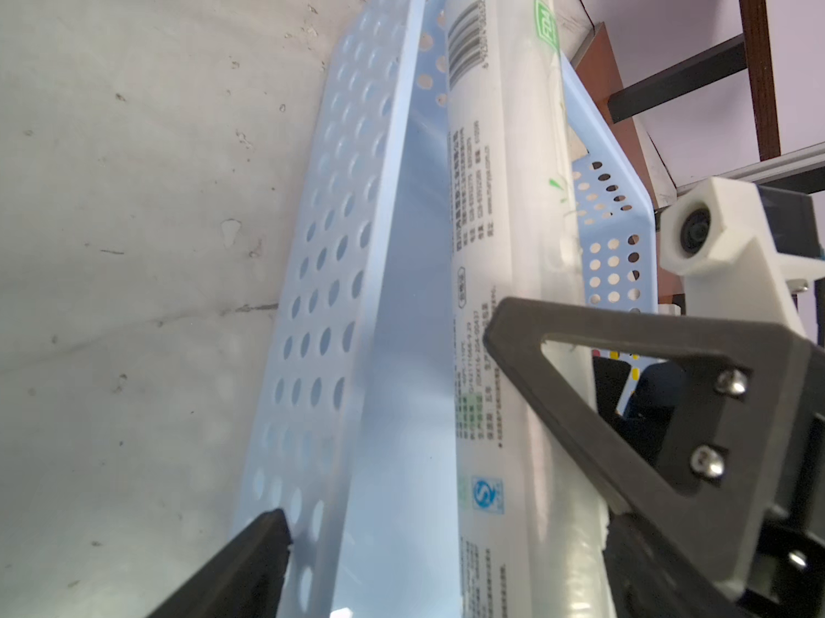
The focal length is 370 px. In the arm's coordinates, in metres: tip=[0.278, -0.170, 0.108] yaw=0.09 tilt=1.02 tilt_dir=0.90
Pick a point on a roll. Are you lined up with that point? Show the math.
Roll: pixel (505, 228)
Spot straight below the gripper: (292, 483)
Error right in the picture: about 0.019 m
Error up in the picture: about 0.084 m
Picture right, in the arm's axes = (cos(yaw), sin(yaw)) = (cos(0.09), sin(0.09)) = (0.996, 0.090)
Picture up, in the arm's axes = (-sin(yaw), cos(yaw)) = (-0.090, 0.996)
Move = error right * picture right + error up * picture up = 0.019 * (0.996, 0.090) + 0.084 * (-0.090, 0.996) = (0.011, 0.085) m
Target = tip + move = (0.278, -0.170) + (0.011, 0.085) = (0.289, -0.085) m
Length of the move = sqrt(0.011^2 + 0.085^2) = 0.086 m
Lined up (within 0.02 m)? 0.086 >= 0.02, so no
